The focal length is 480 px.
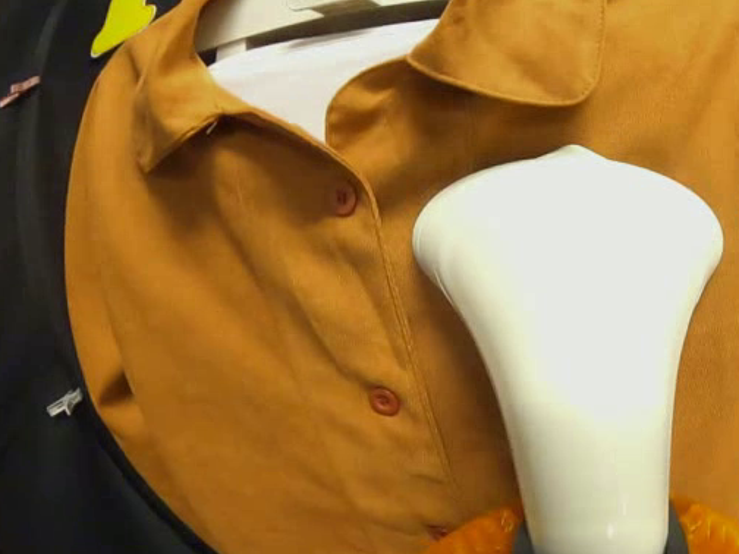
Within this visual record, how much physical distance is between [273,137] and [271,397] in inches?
5.19

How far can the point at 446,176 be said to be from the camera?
0.572 ft

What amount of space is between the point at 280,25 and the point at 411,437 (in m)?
0.224

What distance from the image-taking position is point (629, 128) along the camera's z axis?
14.6 centimetres

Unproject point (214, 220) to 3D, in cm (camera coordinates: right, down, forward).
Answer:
(-7.6, -2.9, 21.8)

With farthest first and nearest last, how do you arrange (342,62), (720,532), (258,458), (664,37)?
1. (258,458)
2. (342,62)
3. (664,37)
4. (720,532)

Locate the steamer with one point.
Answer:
(579, 333)

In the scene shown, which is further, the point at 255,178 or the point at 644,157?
the point at 255,178

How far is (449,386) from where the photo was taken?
190mm

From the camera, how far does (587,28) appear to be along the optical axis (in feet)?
0.462

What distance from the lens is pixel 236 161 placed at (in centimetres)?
20.2

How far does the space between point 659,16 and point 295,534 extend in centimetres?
34.9

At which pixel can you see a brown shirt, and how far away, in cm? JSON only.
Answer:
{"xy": [271, 305], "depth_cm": 21.6}

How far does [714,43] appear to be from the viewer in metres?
0.131

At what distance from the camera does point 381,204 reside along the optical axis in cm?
18.3

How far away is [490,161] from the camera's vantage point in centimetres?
16.8

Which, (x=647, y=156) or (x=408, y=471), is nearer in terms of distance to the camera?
(x=647, y=156)

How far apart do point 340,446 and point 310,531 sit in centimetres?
8.4

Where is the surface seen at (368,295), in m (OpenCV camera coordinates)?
(0.000, 0.008, 0.192)
